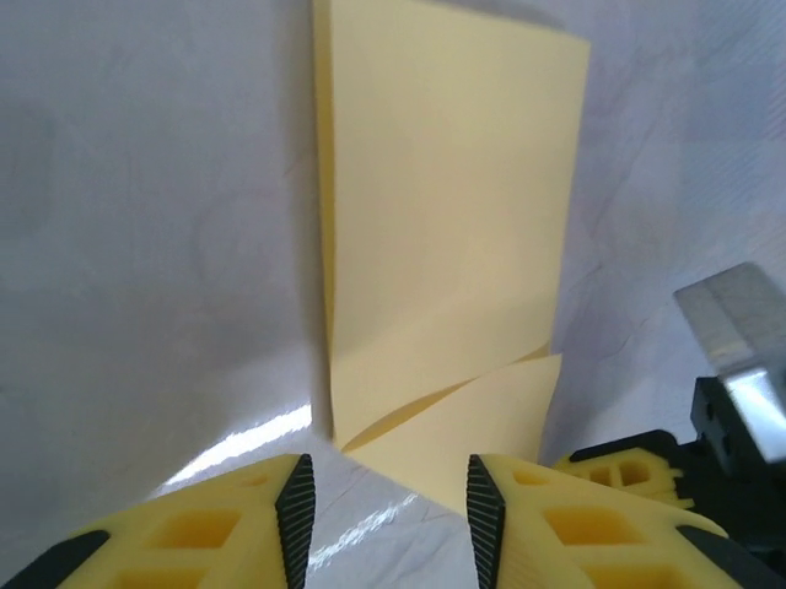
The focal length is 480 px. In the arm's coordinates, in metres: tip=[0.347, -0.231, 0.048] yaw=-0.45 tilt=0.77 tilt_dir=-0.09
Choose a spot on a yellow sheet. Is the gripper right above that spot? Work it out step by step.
Yellow sheet: at (448, 107)
Going straight down, the gripper lands at: (306, 427)
Error right in the image ≈ 0.042 m
Error up in the image ≈ 0.076 m
Image right, in the arm's axes = (cos(yaw), sin(yaw)) = (cos(-0.45), sin(-0.45)) = (0.900, -0.435)
Image up, in the arm's axes = (-sin(yaw), cos(yaw)) = (0.435, 0.900)
Move = error right * image right + error up * image up = 0.042 * (0.900, -0.435) + 0.076 * (0.435, 0.900) = (0.071, 0.050) m
Goal = tip + move = (0.347, -0.231) + (0.071, 0.050) = (0.418, -0.181) m
Distance to move = sqrt(0.071^2 + 0.050^2) = 0.087 m
Lined up (within 0.02 m)? 0.087 >= 0.02, so no
